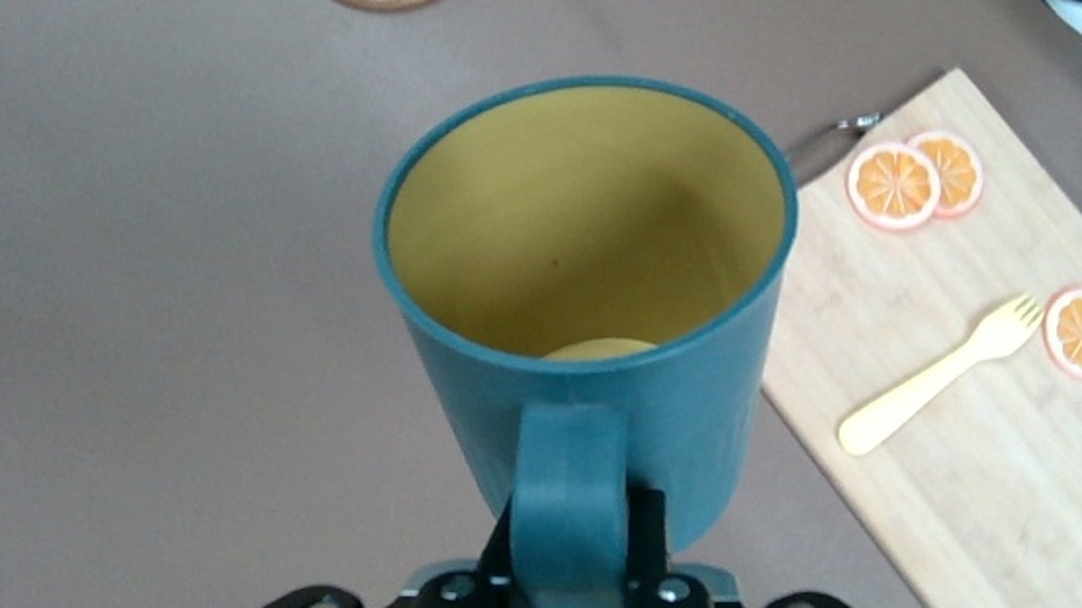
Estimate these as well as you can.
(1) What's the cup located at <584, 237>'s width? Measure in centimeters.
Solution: 6.7 cm wide.
